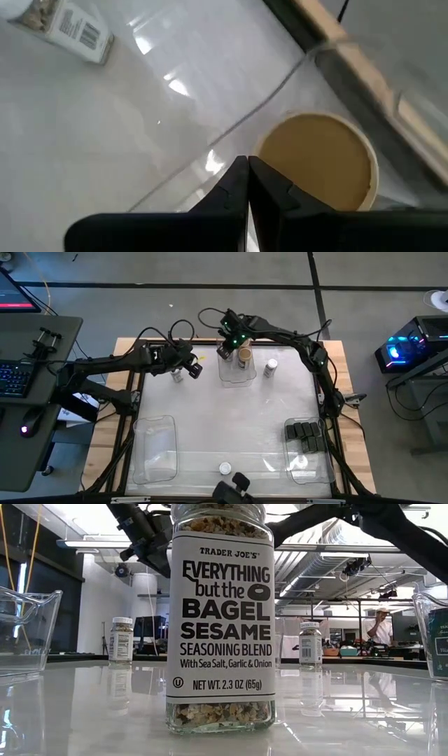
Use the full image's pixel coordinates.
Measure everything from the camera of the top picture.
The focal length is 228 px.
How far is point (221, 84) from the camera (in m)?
0.249
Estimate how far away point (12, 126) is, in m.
0.299
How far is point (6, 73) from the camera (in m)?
0.314
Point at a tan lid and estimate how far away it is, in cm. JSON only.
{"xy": [321, 162], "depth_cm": 11.7}
